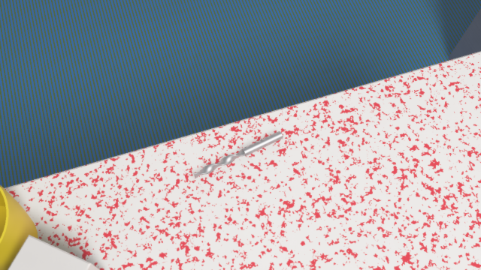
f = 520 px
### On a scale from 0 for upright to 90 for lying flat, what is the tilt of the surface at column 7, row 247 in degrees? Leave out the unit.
2

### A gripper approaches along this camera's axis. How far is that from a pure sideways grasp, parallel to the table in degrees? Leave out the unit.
65

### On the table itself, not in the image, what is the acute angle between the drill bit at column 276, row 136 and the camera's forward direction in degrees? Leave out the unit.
62

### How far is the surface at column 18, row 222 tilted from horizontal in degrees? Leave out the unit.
88

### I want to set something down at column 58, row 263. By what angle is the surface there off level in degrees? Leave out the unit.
0

